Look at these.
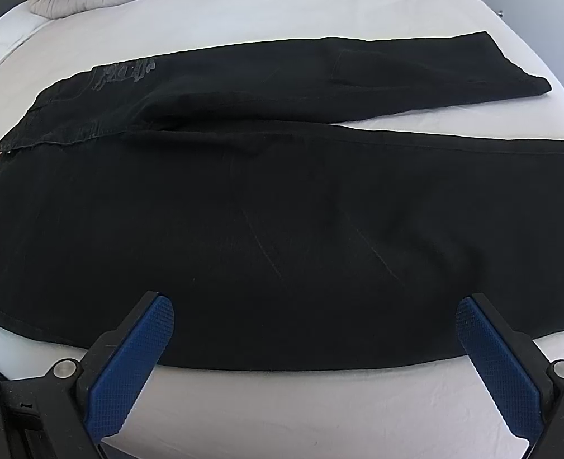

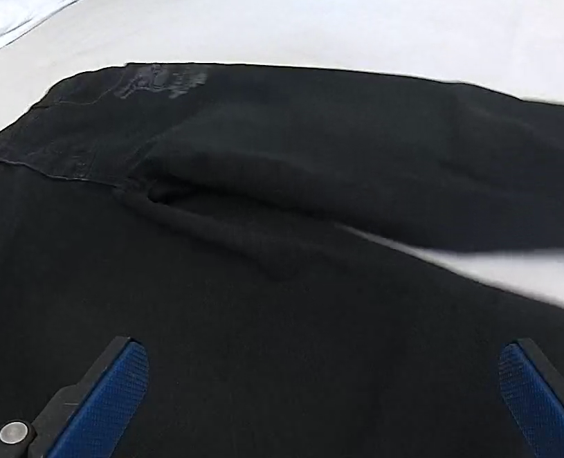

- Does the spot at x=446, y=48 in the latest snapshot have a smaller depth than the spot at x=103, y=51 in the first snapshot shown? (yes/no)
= Yes.
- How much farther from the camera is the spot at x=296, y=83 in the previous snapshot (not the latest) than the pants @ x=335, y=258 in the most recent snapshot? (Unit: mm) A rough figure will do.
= 130
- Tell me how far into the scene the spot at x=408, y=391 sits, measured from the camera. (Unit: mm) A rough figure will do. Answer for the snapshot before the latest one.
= 178
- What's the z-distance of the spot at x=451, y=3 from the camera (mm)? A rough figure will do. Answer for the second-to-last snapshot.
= 566
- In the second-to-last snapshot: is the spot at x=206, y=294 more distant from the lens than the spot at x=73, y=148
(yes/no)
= No.
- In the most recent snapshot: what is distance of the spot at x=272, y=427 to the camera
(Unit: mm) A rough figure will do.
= 184
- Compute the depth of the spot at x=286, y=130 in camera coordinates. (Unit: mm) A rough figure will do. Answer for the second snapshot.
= 341
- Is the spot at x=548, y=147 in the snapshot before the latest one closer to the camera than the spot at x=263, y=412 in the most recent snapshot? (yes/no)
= No.
